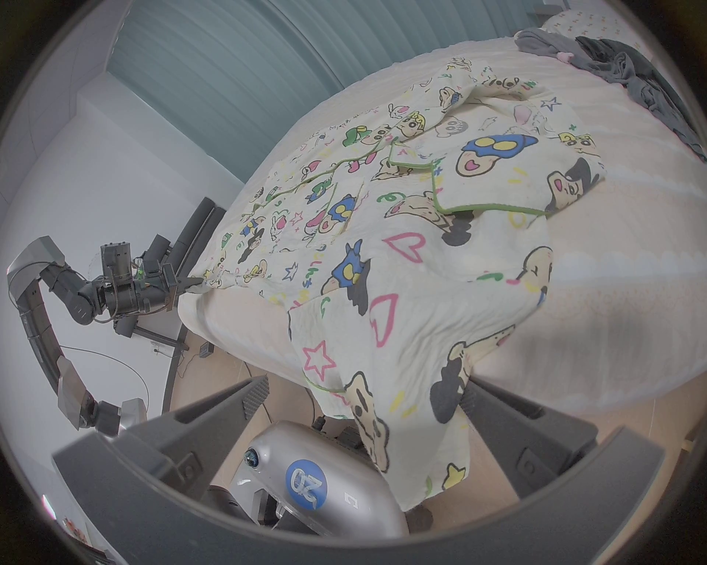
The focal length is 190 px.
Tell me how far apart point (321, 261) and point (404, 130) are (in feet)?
0.597

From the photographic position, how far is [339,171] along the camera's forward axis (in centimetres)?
21.6

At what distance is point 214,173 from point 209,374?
2.115 meters

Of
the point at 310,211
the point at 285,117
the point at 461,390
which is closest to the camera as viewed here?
the point at 461,390

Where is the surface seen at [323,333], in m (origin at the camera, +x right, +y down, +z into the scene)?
(-0.020, 0.036, 0.130)

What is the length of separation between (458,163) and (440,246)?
61mm

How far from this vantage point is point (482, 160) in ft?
0.300

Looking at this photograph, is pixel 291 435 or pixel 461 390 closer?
pixel 461 390

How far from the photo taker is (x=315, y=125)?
0.572 meters

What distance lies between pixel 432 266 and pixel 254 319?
19.0 centimetres

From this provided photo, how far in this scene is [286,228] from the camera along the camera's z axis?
23.4 centimetres

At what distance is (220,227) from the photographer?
24.78 inches

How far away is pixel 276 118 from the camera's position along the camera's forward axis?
1.297m

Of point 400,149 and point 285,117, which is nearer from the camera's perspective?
point 400,149

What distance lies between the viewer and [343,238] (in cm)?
15.0

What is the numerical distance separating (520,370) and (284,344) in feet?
0.552

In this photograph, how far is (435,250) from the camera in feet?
0.330

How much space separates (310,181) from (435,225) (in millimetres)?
234

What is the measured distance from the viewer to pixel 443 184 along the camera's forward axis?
110 millimetres

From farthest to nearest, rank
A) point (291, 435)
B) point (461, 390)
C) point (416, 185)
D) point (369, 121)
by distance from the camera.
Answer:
point (291, 435) > point (369, 121) > point (416, 185) > point (461, 390)

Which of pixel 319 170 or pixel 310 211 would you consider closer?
pixel 310 211

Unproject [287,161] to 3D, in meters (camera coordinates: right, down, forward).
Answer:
(-0.172, -0.319, 0.435)

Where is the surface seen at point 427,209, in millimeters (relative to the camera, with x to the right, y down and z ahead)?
(47, -46, 113)
